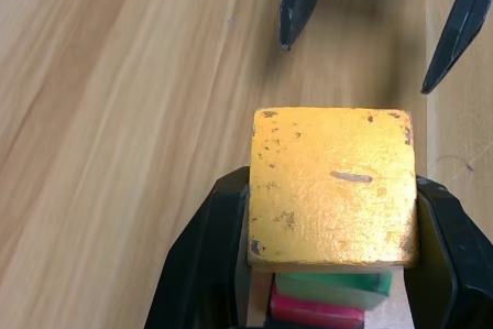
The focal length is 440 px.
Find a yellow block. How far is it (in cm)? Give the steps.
Pixel: (331, 168)
Edges: (250, 189), (415, 189)
Size in the image = 415 - 250 = 165 px
Actual size: about 4.1 cm
Depth = focal length * actual size / size in the image = 440 * 4.1 / 165 = 10.9 cm
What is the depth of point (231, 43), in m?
0.291
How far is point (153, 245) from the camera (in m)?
0.222
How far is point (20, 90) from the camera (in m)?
0.264
